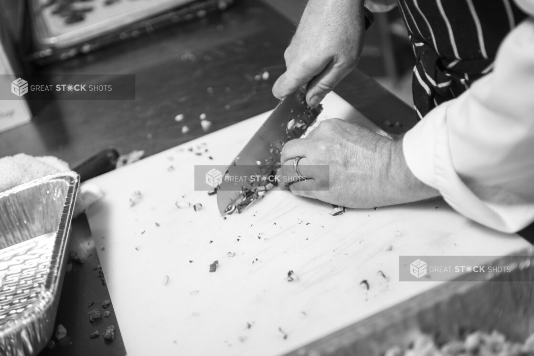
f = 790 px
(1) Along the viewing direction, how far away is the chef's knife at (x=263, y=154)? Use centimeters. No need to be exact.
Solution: Around 84 cm.
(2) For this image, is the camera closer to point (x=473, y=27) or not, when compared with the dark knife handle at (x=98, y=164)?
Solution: Yep.
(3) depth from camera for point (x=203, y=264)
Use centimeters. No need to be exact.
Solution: 77 cm, roughly.
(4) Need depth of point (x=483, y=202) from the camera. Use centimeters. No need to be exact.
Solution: 71 cm or so.
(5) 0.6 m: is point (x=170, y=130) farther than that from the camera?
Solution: Yep.
